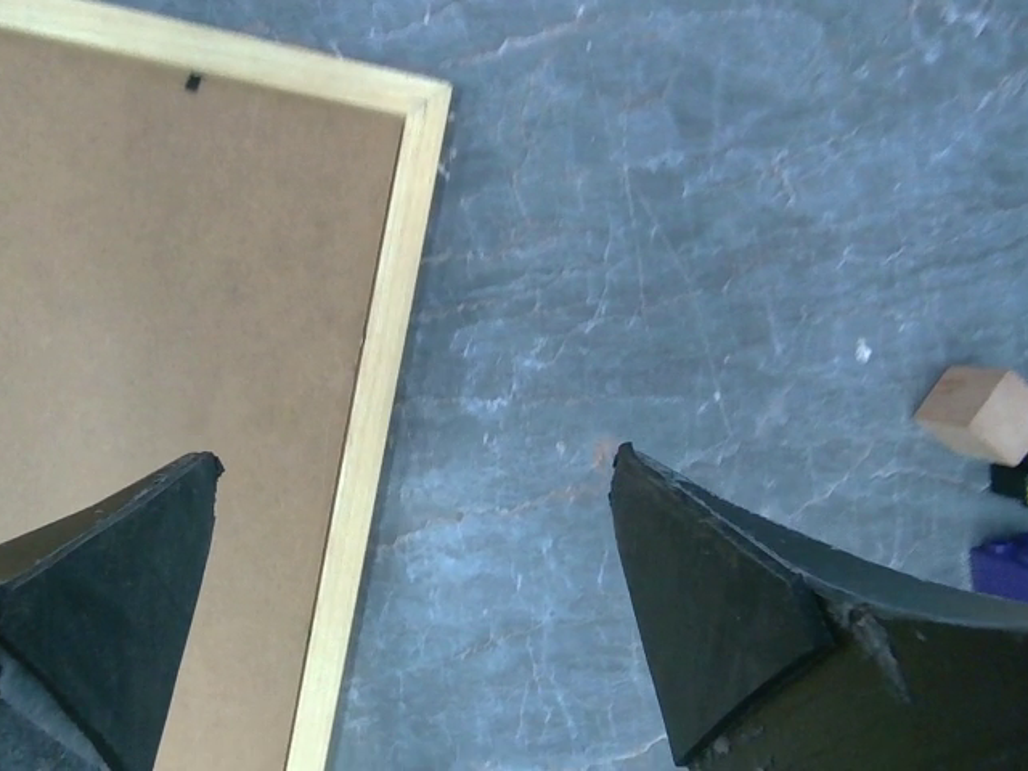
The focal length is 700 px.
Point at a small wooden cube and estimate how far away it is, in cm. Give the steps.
Location: (987, 413)
Endpoints: (957, 452), (1014, 372)
Apparent span = √((1014 - 957)² + (452 - 372)²) = 98 px
Physical span ≈ 4.0 cm
Depth = focal length × physical span / apparent span = 700 × 4.0 / 98 = 28.6 cm
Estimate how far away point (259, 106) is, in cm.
26.8
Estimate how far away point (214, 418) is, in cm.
27.6
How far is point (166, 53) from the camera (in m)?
0.26
